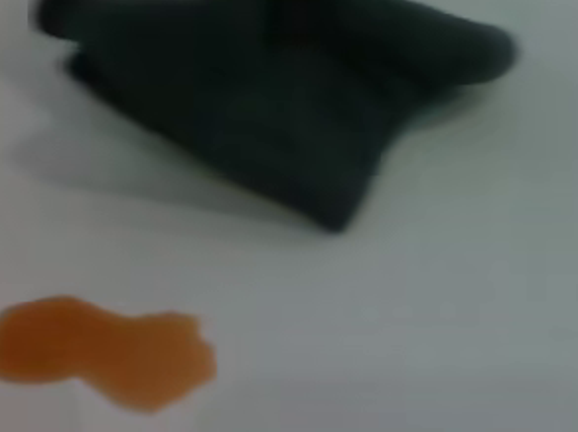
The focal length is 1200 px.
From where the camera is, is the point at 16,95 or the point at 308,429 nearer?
the point at 308,429

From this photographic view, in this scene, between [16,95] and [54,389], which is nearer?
[54,389]

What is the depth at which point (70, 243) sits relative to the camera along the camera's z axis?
0.34 meters

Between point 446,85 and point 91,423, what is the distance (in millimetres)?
156

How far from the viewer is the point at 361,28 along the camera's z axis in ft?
1.19

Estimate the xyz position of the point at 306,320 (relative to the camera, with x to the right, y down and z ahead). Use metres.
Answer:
(0.005, 0.028, 0.321)

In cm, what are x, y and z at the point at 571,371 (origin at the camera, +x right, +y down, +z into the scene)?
(7.3, 4.1, 31.1)

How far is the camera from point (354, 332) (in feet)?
1.04

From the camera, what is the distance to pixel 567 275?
0.34 meters

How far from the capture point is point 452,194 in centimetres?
35.9

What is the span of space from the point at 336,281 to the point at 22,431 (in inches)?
3.54

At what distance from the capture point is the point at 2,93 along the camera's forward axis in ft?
1.27

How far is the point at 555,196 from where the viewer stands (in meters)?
0.36

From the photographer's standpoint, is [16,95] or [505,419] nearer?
[505,419]

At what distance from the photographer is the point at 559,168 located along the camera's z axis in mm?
370

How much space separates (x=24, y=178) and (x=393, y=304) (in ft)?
0.38

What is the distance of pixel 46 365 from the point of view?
0.31 m

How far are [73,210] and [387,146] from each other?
9.4cm

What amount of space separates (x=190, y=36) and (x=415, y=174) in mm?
79

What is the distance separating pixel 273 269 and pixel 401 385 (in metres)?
0.05

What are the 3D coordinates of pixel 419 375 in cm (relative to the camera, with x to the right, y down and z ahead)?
(3.3, 4.1, 30.9)
